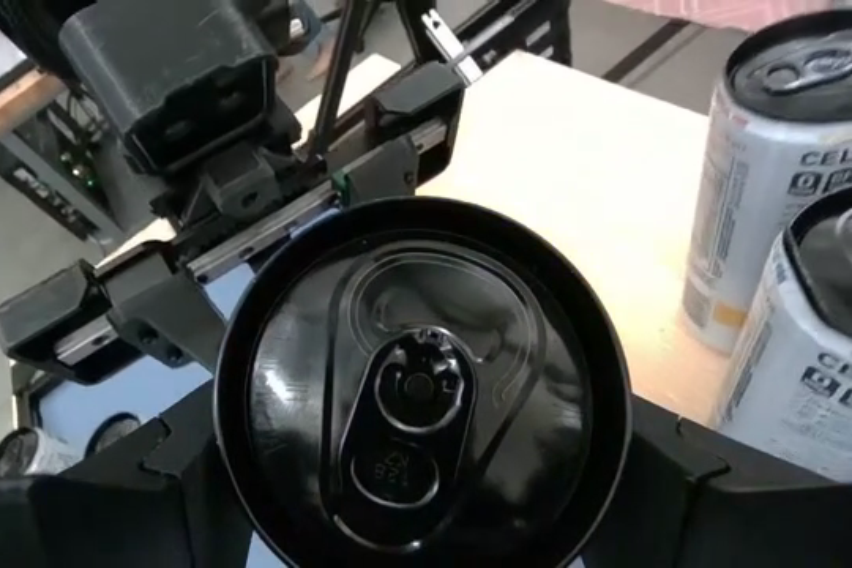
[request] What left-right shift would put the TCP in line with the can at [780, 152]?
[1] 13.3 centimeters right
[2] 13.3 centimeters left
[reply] 1
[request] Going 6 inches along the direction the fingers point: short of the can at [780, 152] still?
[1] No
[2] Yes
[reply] 1
